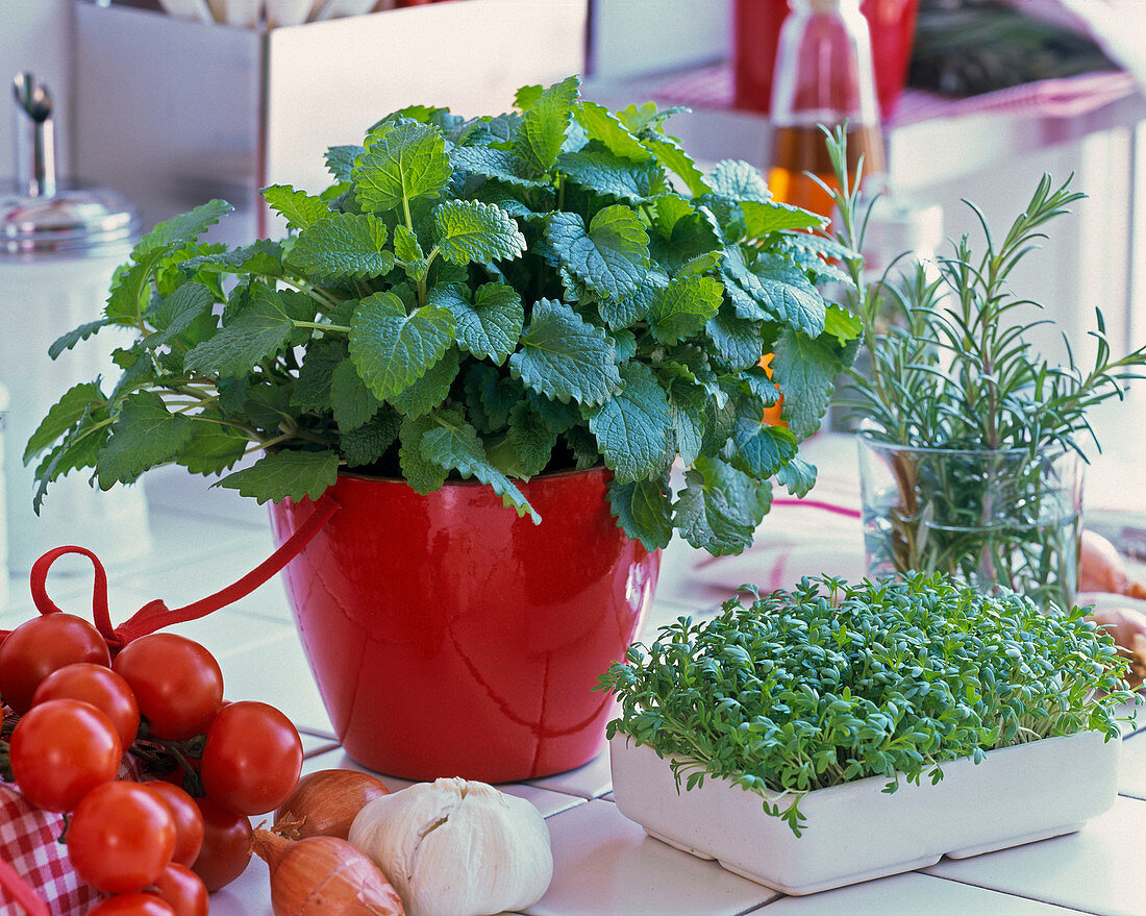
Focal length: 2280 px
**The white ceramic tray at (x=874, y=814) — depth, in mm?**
About 784 millimeters

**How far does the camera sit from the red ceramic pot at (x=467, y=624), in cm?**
About 84.9 centimeters

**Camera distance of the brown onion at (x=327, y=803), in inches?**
About 31.9 inches

